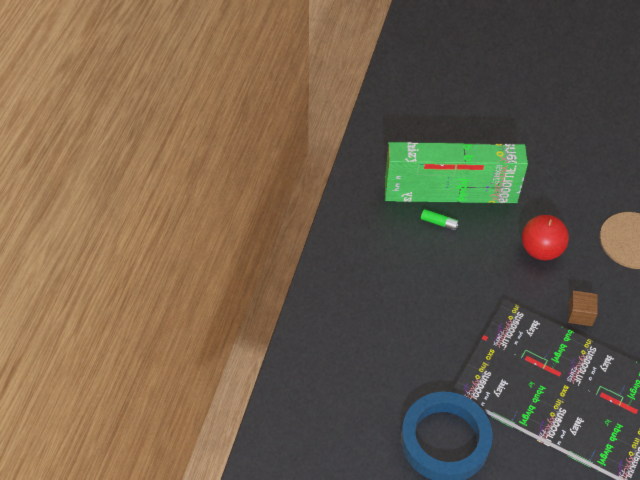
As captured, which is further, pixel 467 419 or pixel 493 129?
pixel 493 129

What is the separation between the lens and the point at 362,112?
153.5cm

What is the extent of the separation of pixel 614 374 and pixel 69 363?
67.4 centimetres

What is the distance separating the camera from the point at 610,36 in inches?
64.50

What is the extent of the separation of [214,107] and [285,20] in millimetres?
410

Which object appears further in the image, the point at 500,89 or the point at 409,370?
the point at 500,89

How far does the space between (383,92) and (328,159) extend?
92.9cm

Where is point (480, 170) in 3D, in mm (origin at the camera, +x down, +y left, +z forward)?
(-94, -217, 1379)

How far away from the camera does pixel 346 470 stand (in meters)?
1.199

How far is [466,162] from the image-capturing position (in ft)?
4.483

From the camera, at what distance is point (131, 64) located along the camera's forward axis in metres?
1.236

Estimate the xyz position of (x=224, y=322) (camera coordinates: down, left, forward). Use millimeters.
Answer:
(165, 191, 2044)

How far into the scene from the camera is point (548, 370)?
1.265 metres

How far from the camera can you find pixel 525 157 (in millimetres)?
1372

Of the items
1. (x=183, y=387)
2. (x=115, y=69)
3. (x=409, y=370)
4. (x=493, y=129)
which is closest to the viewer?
(x=115, y=69)

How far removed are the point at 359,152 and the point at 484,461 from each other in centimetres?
50.4

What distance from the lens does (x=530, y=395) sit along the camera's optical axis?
1245 millimetres
